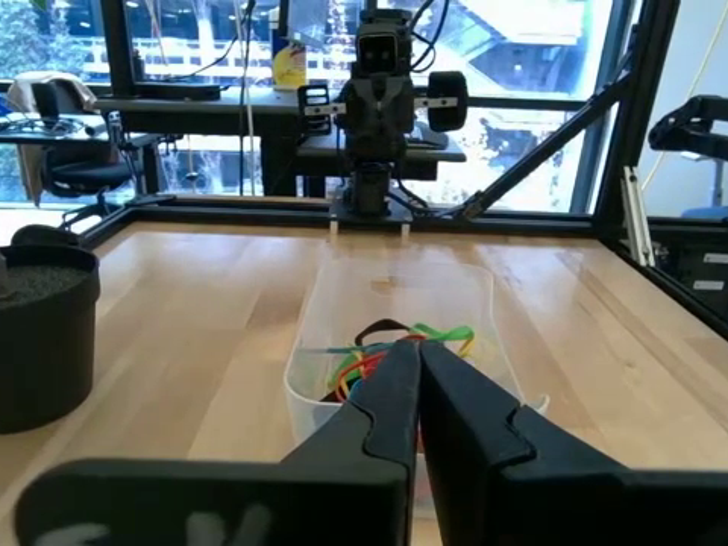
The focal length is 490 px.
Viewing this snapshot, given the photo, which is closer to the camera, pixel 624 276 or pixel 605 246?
pixel 624 276

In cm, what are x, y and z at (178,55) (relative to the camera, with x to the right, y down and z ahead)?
(-105.8, -123.8, 278.1)

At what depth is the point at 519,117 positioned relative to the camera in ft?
9.204

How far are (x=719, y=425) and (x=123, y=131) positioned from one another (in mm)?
1150

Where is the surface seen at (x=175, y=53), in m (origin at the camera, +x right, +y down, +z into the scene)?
(-1.074, -1.246, 2.778)

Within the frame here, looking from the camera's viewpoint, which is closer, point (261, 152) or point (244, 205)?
point (244, 205)

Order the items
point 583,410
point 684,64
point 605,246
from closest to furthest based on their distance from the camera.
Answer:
point 583,410, point 605,246, point 684,64

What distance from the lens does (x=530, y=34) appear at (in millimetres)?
2644

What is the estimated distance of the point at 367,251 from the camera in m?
0.669

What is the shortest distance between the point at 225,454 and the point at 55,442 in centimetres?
11.3

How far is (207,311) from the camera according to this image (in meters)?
0.492

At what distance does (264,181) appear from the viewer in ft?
3.755

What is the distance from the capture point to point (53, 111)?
2.261 meters

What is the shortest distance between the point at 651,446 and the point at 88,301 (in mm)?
400

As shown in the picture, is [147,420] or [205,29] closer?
[147,420]

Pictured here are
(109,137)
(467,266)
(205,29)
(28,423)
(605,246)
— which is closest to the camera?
(28,423)

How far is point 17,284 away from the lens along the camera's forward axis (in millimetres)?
343

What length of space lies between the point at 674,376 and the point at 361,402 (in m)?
0.438

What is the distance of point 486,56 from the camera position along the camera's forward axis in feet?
8.778

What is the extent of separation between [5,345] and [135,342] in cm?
14.8

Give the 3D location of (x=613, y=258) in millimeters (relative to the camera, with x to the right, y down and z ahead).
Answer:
(346, -20, 684)

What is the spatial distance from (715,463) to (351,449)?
0.367 metres

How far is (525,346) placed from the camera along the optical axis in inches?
17.81
